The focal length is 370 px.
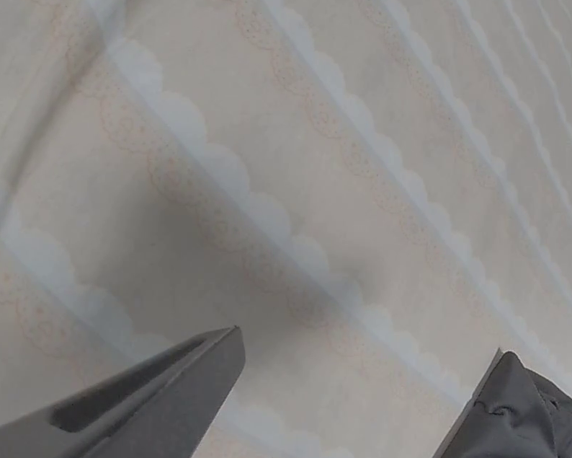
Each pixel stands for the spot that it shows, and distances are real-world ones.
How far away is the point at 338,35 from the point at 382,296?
149 millimetres

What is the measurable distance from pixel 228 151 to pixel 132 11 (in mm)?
73

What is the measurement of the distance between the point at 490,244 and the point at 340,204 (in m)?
0.14

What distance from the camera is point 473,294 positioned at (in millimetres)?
244

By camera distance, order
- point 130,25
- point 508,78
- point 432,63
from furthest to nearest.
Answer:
point 508,78
point 432,63
point 130,25

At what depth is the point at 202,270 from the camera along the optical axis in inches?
6.47

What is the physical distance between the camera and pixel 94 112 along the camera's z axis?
0.14 m

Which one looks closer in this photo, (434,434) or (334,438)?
(334,438)

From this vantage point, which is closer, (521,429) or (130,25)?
(130,25)

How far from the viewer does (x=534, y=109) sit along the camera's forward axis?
0.929 feet

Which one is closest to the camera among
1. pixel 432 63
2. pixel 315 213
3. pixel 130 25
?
pixel 130 25

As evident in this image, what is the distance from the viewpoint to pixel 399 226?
212 millimetres

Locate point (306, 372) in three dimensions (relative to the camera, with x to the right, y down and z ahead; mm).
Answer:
(8, 71, 187)

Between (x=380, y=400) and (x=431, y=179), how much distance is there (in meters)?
0.14

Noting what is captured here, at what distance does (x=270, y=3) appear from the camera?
170 millimetres

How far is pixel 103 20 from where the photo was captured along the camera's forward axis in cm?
13.9

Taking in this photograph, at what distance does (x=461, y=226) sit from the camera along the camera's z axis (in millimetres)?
237

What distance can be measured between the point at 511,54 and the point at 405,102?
155 millimetres

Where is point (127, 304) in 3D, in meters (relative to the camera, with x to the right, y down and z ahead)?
(-0.063, 0.030, 0.151)

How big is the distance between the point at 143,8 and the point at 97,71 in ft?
0.11

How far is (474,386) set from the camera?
24.6 centimetres

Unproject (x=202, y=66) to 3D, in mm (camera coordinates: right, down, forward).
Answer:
(-40, -69, 160)

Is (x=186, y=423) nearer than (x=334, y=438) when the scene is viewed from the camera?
Yes
